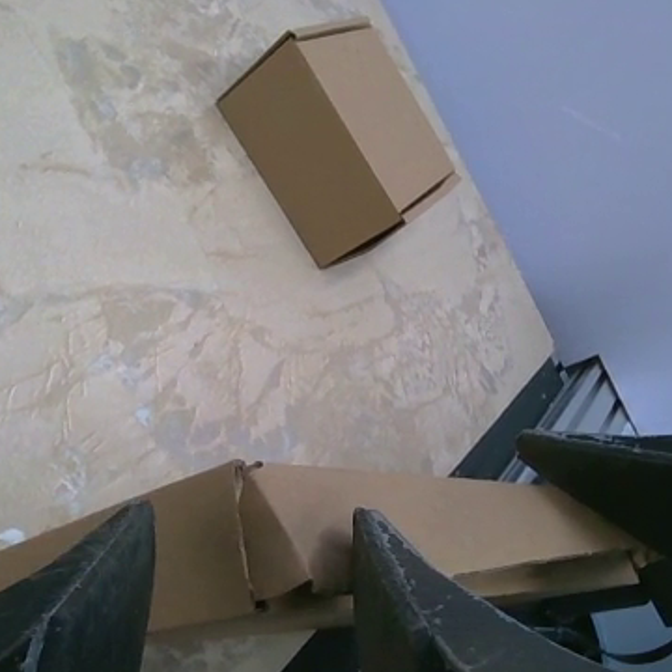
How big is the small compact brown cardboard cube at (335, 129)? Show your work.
True span ≈ 11.3 cm
Edge pixels: (279, 40), (397, 228)
Span in the image = √((397 − 279)² + (228 − 40)²) = 222 px
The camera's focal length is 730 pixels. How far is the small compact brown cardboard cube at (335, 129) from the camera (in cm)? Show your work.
Distance from the camera = focal length × true span ÷ span in the image = 730 × 11.3 ÷ 222 = 37.2 cm
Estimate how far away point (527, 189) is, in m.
0.660
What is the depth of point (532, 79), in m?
0.623
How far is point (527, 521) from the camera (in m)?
0.215
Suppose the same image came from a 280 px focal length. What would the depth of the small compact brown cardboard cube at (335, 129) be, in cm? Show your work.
Distance from the camera = focal length × true span ÷ span in the image = 280 × 11.3 ÷ 222 = 14.3 cm
